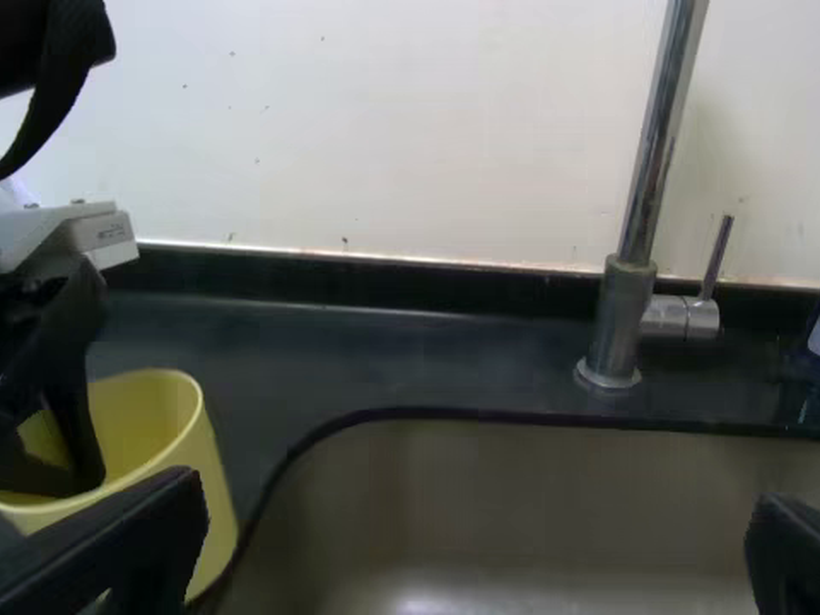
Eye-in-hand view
Prompt: If the yellow cup near column 154, row 427 were nudged slightly to the left from the camera's view, would the yellow cup near column 154, row 427 and the faucet near column 636, row 315 end up further apart or closer together?
Response: Further apart

Prompt: With focus locked on the faucet near column 636, row 315, does the yellow cup near column 154, row 427 sit behind the focus or in front of the focus?
Response: In front of the focus

Prompt: Suppose this picture is shown in a mirrored, selfie-style preview. Does the yellow cup near column 154, row 427 appear on the left or right side of the faucet near column 636, row 315?
Response: Right

Prompt: Flicking between left and right images of a stereo camera here, which would appear to jump less: the yellow cup near column 154, row 427 or the faucet near column 636, row 315?
Response: The faucet

